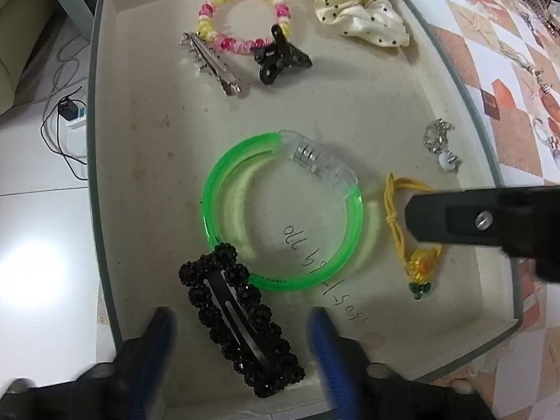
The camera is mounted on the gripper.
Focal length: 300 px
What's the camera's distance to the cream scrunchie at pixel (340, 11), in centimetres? 14.0 cm
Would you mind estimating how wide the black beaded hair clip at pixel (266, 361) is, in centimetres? 3.0 cm
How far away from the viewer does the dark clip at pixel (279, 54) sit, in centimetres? 14.2 cm
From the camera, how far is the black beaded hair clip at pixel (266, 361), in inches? 5.2 in
